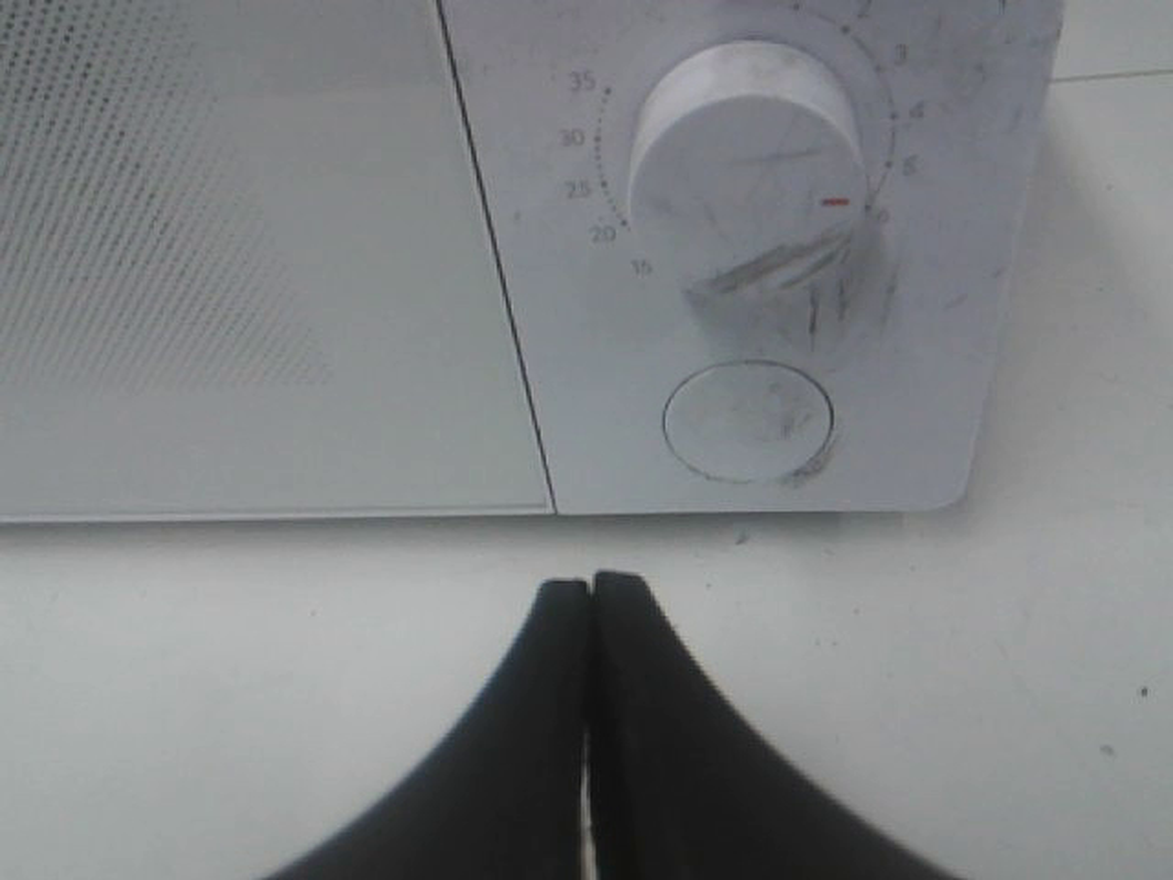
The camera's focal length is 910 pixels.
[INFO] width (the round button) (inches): 1.4
